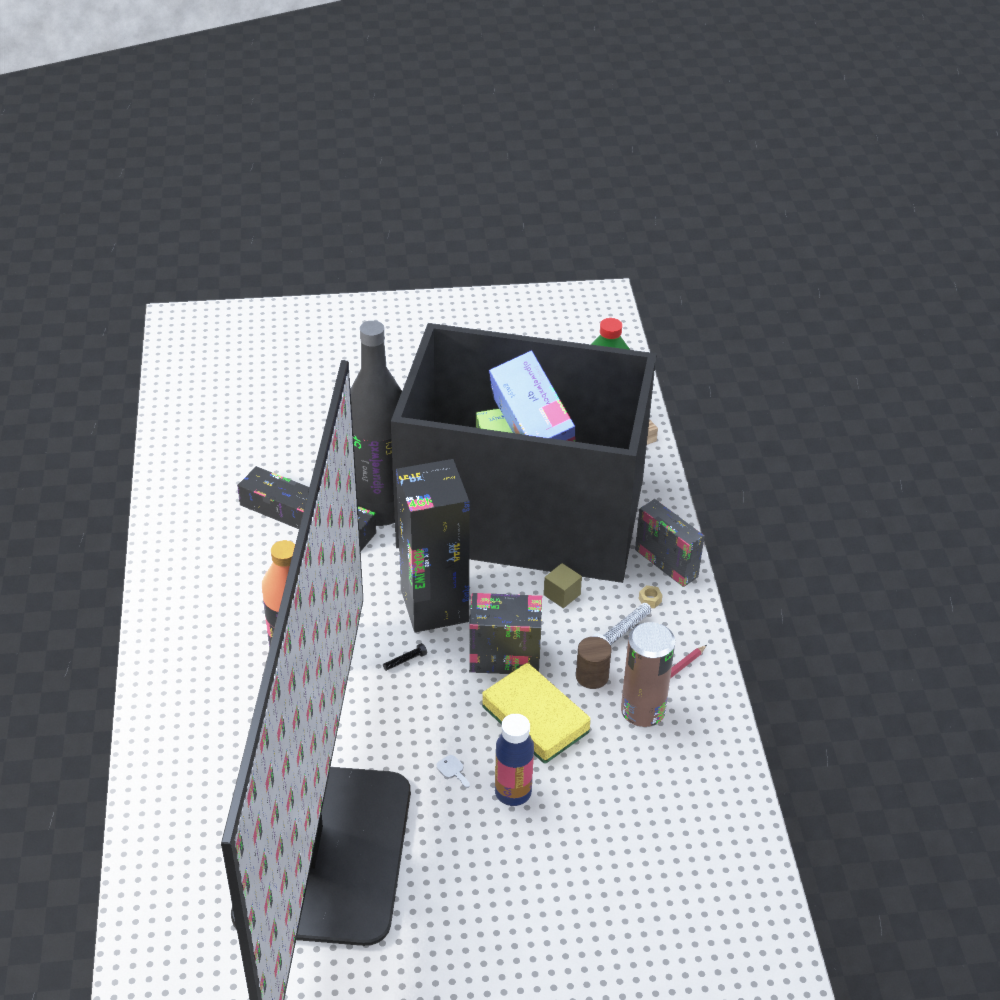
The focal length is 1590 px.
How far would I have to move to get from the bolt seen at column 406, row 657 to the nut seen at column 650, row 592 in a straight line, in m? Reply in plain English.
From the bolt seen at column 406, row 657 to the nut seen at column 650, row 592 it is 0.33 meters.
depth from camera for the nut seen at column 650, row 592
[m] Reply in plain English.
The distance from the camera to the nut seen at column 650, row 592 is 2.03 meters.
In terms of distance from the camera, by what margin does point column 382, row 213 exceed the box seen at column 504, row 632, in m? Reply in plain English.
The depth gap between the box seen at column 504, row 632 and the farther point column 382, row 213 is 1.94 meters.
Which one's further back, point column 28, row 949 or the bolt seen at column 406, row 657? Reply in plain English.
Comparing how far point column 28, row 949 and the bolt seen at column 406, row 657 are from the camera, the farther is point column 28, row 949.
What is the depth value of the can seen at column 647, row 674, in m? Reply in plain English.
The distance between the lens and the can seen at column 647, row 674 is 1.81 meters.
